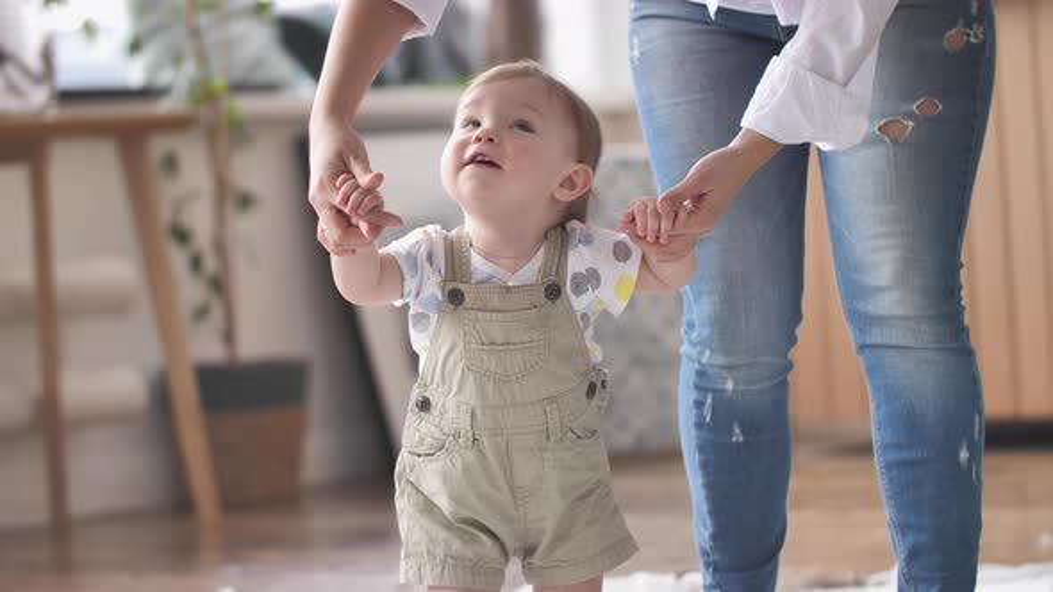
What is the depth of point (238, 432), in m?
5.452
